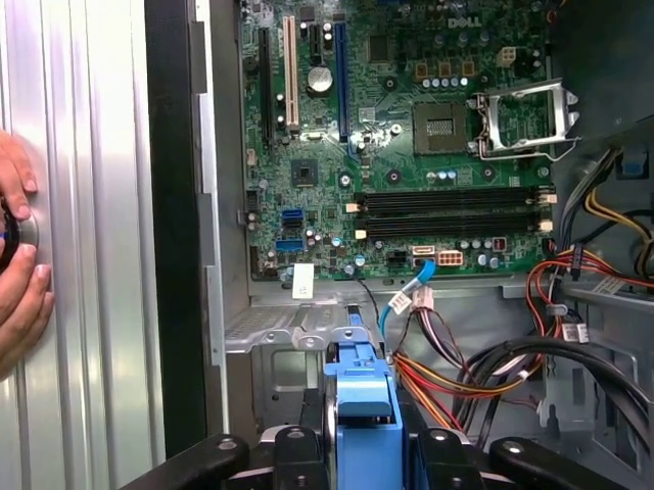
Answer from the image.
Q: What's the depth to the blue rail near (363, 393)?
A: About 12.9 centimetres
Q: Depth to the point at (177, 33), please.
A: About 17.0 centimetres
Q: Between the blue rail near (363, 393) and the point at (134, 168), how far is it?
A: About 30.6 centimetres
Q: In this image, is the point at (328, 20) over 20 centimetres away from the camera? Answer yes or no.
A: Yes
